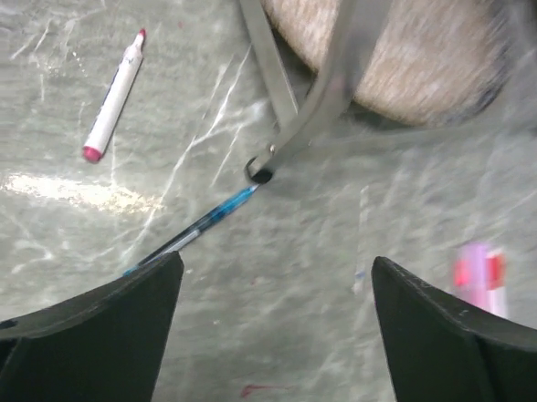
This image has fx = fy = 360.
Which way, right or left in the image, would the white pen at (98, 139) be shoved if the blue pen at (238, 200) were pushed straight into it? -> Left
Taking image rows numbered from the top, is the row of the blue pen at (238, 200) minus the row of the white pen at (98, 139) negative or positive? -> Positive
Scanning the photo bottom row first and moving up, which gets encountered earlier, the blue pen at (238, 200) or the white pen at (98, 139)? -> The blue pen
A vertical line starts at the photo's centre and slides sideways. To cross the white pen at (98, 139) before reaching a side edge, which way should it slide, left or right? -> Left
